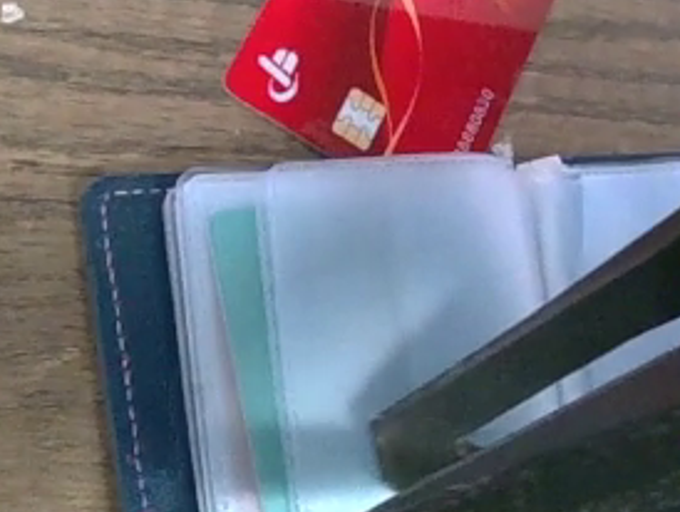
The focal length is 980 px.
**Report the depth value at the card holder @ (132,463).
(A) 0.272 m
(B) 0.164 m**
(B) 0.164 m

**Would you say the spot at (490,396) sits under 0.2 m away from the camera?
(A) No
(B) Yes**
(B) Yes

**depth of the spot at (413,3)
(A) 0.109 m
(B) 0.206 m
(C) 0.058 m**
(B) 0.206 m

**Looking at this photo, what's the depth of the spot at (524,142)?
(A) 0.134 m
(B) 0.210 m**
(B) 0.210 m

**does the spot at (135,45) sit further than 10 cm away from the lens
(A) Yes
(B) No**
(A) Yes

